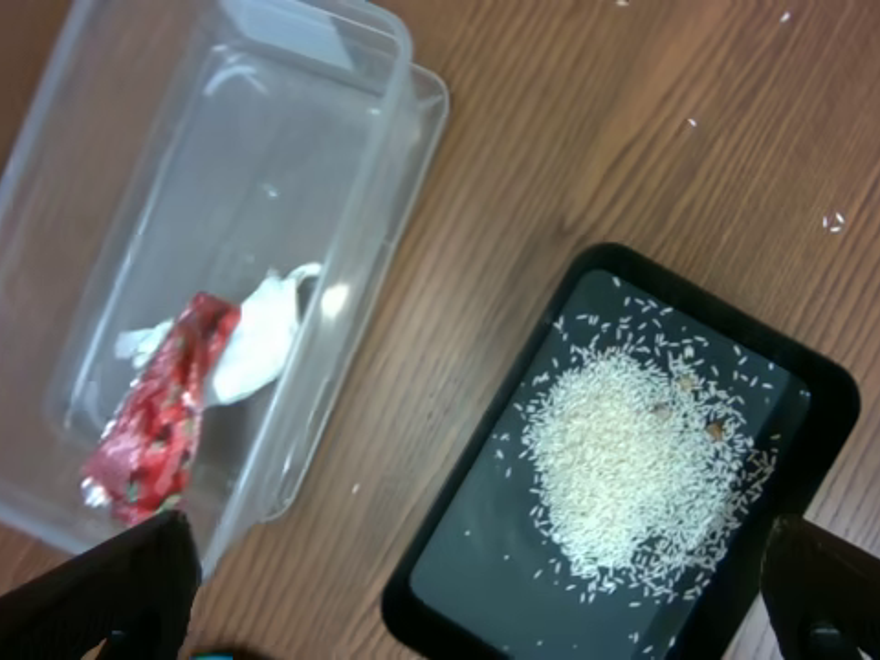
TCP delta to the black tray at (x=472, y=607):
0.5 centimeters left, 25.4 centimeters down, 20.3 centimeters forward
gripper advance needed to reach the red foil wrapper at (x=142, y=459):
19.9 centimeters
the red foil wrapper horizontal offset from tool tip:
19.1 centimeters left
